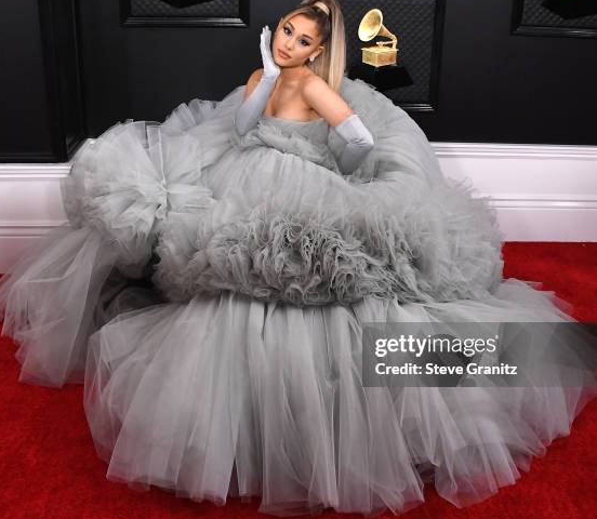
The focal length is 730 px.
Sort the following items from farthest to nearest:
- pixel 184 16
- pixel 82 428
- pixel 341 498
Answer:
pixel 184 16, pixel 82 428, pixel 341 498

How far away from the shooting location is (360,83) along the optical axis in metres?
2.57

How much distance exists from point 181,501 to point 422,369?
0.66m

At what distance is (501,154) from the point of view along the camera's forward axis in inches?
125

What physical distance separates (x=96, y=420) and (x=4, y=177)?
4.37ft

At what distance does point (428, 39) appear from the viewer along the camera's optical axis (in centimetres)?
300

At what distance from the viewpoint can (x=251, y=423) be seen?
1.73 metres

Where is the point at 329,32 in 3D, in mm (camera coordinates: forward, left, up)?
(2177, -93, 680)

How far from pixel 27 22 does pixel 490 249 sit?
1.81 m

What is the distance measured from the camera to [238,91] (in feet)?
8.58

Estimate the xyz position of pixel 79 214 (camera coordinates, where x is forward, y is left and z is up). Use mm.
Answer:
(2236, 674, 138)

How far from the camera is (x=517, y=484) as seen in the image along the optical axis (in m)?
1.80

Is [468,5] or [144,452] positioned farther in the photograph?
[468,5]

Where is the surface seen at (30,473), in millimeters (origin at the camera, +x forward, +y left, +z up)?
(1809, 666, -531)

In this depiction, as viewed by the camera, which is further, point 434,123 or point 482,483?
point 434,123

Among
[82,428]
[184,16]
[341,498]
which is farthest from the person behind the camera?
[184,16]

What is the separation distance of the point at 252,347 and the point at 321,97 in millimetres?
796

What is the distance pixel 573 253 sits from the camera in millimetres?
3196

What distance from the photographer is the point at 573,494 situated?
69.8 inches

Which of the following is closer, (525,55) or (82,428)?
(82,428)

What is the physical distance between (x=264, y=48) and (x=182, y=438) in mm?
1133

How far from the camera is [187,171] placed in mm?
2166

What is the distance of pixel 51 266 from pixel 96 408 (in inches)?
24.1
